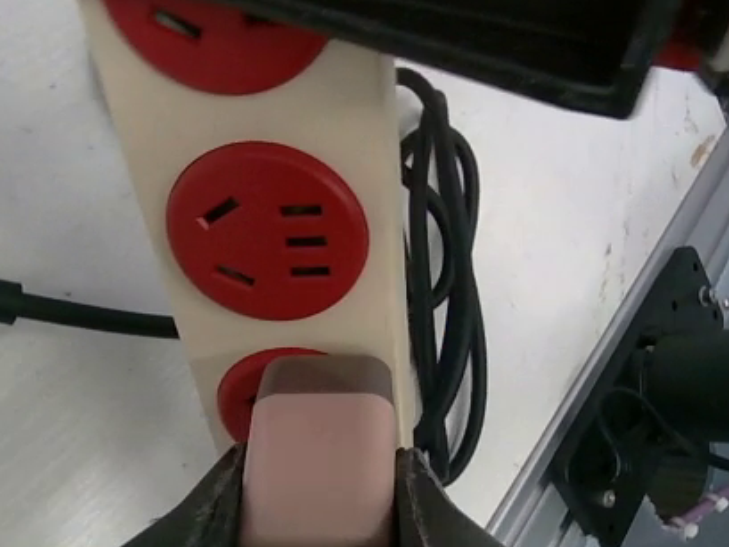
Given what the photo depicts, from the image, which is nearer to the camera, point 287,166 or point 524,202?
point 287,166

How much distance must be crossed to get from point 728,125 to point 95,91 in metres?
0.48

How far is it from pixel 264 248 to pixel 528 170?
0.876 feet

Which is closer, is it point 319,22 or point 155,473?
point 319,22

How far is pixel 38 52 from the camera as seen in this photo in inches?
8.36

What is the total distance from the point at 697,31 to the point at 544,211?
0.944 ft

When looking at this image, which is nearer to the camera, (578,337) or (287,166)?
(287,166)

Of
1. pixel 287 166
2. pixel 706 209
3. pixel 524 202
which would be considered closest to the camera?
pixel 287 166

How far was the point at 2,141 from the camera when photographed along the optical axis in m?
0.20

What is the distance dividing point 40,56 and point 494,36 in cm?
17.4

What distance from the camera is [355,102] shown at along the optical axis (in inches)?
4.16

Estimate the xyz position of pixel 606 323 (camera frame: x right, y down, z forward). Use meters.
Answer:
(0.139, 0.029, 0.395)

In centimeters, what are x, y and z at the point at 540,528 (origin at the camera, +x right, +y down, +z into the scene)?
(8.9, 12.8, 33.7)

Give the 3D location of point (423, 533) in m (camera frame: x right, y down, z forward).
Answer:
(0.008, 0.035, 0.091)

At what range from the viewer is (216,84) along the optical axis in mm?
104

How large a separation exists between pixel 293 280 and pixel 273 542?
0.147ft

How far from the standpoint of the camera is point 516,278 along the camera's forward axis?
1.138 feet

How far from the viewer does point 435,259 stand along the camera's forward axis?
30.8 centimetres

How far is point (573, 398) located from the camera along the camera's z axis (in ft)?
1.19

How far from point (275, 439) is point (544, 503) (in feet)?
0.86

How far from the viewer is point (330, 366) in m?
0.13

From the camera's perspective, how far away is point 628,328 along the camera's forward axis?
0.40 metres

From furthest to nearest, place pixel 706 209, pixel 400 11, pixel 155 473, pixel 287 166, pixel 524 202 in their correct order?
pixel 706 209 > pixel 524 202 > pixel 155 473 > pixel 287 166 > pixel 400 11
